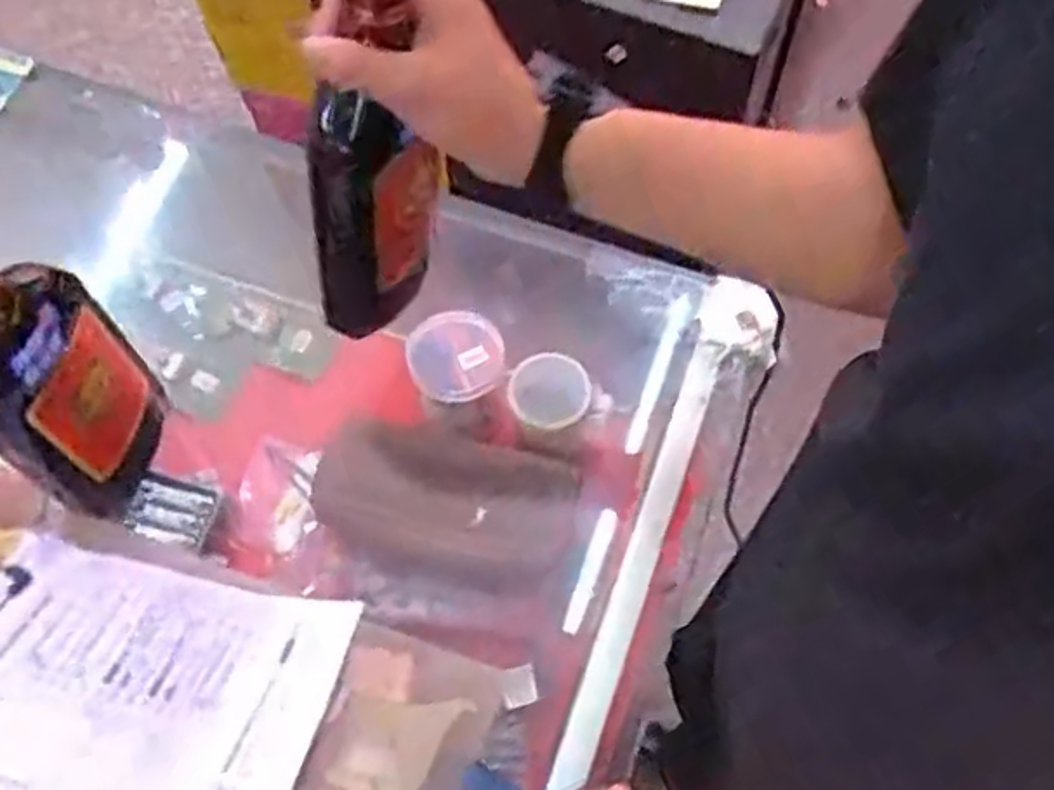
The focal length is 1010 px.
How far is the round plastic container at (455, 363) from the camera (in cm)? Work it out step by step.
Edge pixels: (405, 358), (505, 358)
True size ≈ 8.8 cm
Size in the image = 505 - 405 = 100 px
Depth = focal length · true size / size in the image = 1010 · 8.8 / 100 = 88.9 cm
